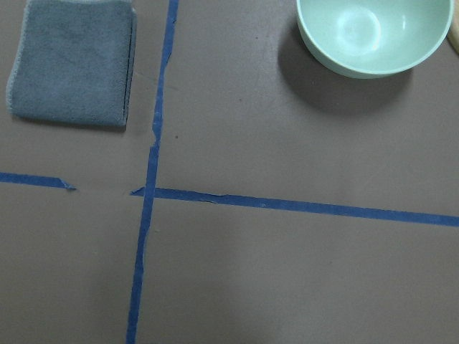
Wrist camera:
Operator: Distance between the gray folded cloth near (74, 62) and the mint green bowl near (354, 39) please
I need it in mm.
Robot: 280
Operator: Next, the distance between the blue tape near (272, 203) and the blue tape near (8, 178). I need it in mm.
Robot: 264
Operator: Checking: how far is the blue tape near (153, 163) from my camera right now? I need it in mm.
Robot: 330
